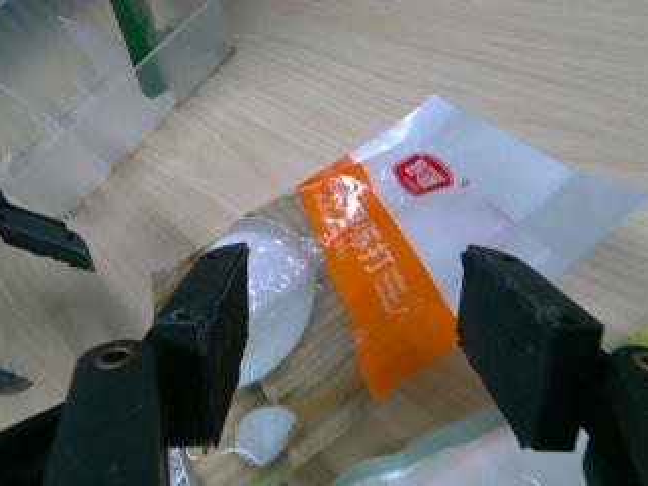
(1) What's nearer the camera in this picture, the spot at [329, 262] or the spot at [165, 284]? Tell me briefly.
Solution: I'd say the spot at [329, 262].
(2) How far away from the viewer does the spot at [282, 181] sit? Tell me briefly.
Solution: I'd estimate 283 mm.
(3) Which is farther from the spot the photo was taken from, the spot at [229, 428] or the spot at [491, 442]? Tell me briefly.
Solution: It's the spot at [229, 428].
